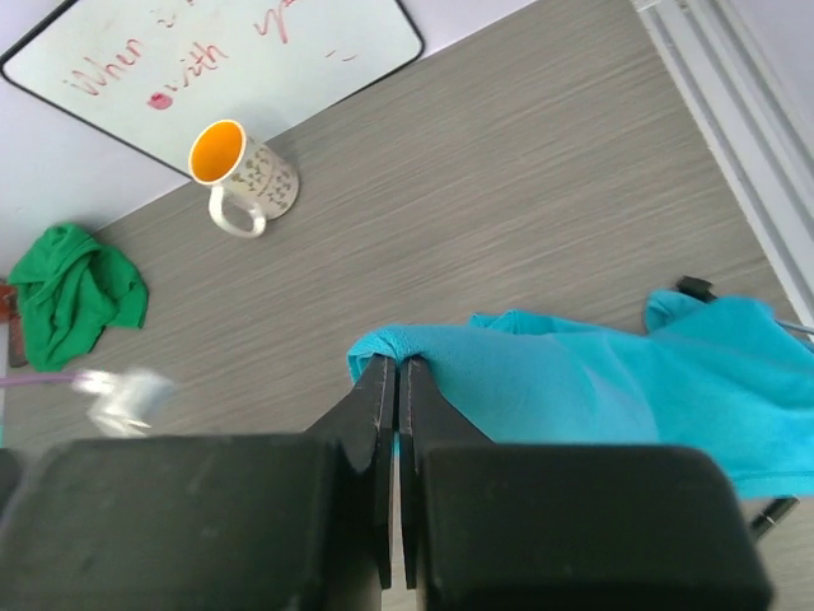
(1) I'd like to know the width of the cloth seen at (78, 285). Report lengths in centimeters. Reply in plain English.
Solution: Approximately 19.1 cm.
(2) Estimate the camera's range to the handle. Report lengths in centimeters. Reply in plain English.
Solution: Estimated at 59.9 cm.
